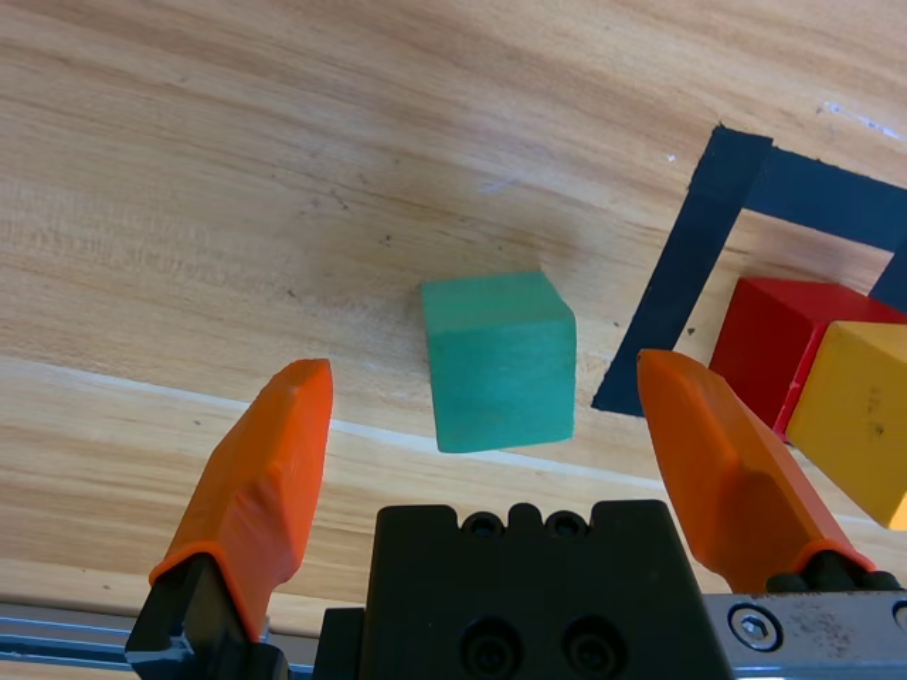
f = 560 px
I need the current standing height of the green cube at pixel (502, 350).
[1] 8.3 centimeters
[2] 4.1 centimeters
[2] 4.1 centimeters
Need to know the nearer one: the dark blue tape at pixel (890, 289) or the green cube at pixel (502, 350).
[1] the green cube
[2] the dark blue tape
[1] the green cube
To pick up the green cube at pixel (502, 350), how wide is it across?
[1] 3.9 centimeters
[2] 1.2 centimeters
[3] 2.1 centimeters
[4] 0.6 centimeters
[1] 3.9 centimeters
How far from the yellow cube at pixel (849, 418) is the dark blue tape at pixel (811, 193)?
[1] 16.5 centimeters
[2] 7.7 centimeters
[2] 7.7 centimeters
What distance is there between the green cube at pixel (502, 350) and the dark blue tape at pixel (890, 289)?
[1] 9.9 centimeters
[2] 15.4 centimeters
[2] 15.4 centimeters
